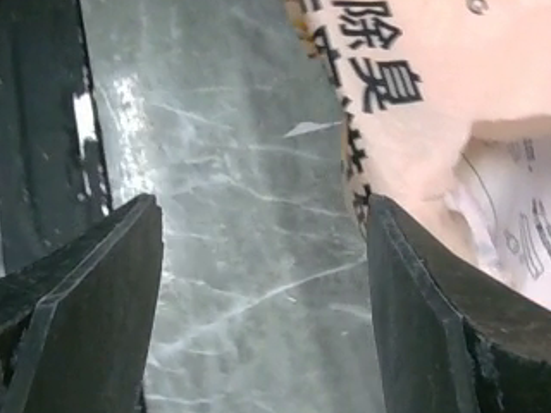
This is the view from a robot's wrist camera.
between the spot at pixel (322, 0) and the spot at pixel (338, 260) which is further from camera
spot at pixel (338, 260)
Need depth of the spot at pixel (300, 291) from the camera. Measure in m. Digits only.
0.37
Which of these two is further from the camera: the spot at pixel (104, 272), the spot at pixel (92, 209)?
spot at pixel (92, 209)
distance camera the spot at pixel (448, 253)
Measure in m. Digits only.
0.11
Tell me the distance between the camera and the spot at pixel (86, 95). Measure in m. Digits only.
0.40
